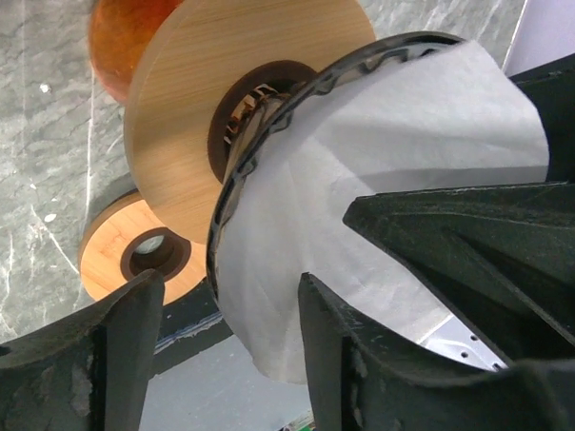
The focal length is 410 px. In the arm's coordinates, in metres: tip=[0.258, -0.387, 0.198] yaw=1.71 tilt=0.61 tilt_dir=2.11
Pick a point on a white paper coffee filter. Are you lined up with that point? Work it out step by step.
White paper coffee filter: pixel (430, 126)
Where the gripper would land if lowered straight down: (180, 220)
Gap right in the image ≈ 0.057 m
Gap up in the image ≈ 0.055 m
Image right, in the arm's axes = (cos(yaw), sin(yaw)) = (cos(1.71), sin(1.71)) = (-0.139, 0.990)
Image up, in the arm's axes = (-sin(yaw), cos(yaw)) = (-0.990, -0.139)
Move = gap right × image right + gap up × image up = 0.057 × (-0.139, 0.990) + 0.055 × (-0.990, -0.139) = (-0.062, 0.049) m
Goal = tip + move = (0.258, -0.387) + (-0.062, 0.049) = (0.196, -0.338) m
Distance to move = √((-0.062)² + 0.049²) = 0.079 m
Lined up (within 0.02 m)? 0.079 ≥ 0.02, so no
